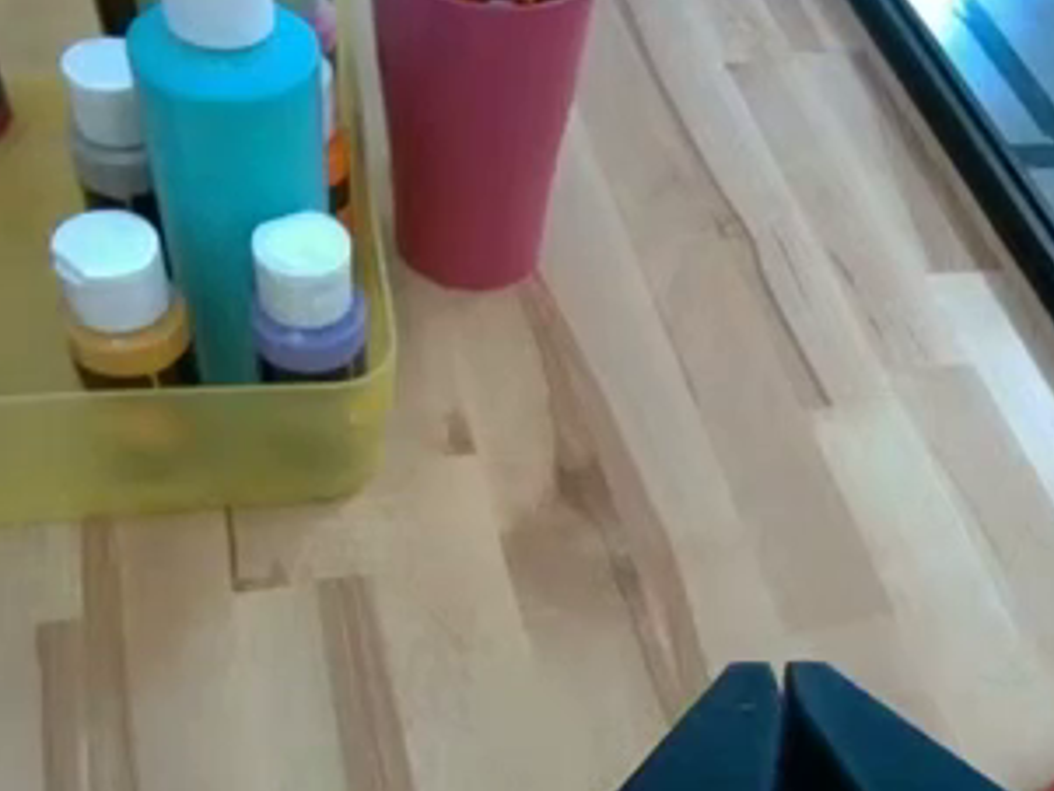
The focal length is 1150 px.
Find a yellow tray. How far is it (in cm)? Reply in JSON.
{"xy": [26, 449], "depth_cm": 32.9}
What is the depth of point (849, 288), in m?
0.505
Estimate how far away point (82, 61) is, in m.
0.346
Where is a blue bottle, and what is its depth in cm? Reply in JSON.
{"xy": [222, 47], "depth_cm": 29.4}
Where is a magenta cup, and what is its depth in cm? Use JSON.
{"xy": [477, 57], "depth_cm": 36.7}
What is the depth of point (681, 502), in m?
0.420
